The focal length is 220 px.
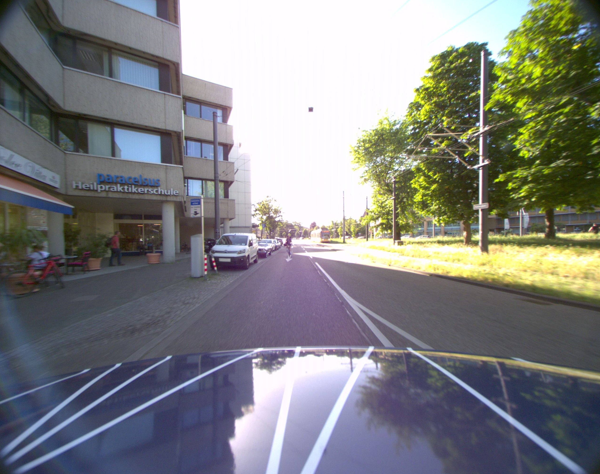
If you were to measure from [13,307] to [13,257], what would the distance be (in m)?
1.44

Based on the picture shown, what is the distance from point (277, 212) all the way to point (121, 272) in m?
49.1

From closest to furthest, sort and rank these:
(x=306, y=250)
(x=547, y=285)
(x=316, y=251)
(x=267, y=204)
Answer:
(x=547, y=285) < (x=316, y=251) < (x=306, y=250) < (x=267, y=204)

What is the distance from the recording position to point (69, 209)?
8196mm

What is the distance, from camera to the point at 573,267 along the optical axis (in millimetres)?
7978

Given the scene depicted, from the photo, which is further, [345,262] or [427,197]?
[427,197]

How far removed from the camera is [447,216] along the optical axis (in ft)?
53.8

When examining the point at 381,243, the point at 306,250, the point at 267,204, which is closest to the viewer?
the point at 306,250

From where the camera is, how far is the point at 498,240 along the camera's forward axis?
20.2 m

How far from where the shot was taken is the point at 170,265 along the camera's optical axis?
12.1 m

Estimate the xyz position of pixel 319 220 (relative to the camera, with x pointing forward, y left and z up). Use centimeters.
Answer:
(8000, -717, 595)

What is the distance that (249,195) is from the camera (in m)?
38.0

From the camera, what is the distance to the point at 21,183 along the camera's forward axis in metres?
7.38

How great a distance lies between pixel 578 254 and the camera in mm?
9632

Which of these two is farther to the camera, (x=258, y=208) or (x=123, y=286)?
(x=258, y=208)

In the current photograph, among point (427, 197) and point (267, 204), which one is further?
point (267, 204)

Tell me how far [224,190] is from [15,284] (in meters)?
18.3

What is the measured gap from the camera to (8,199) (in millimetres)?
5398

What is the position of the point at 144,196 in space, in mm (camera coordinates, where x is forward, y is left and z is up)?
(11311, 8143, 2113)

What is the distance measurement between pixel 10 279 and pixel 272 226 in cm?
5622

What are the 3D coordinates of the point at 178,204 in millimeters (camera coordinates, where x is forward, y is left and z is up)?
(12695, 7134, 1928)

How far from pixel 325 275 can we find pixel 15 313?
28.2 ft

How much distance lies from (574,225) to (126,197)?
97.7 meters
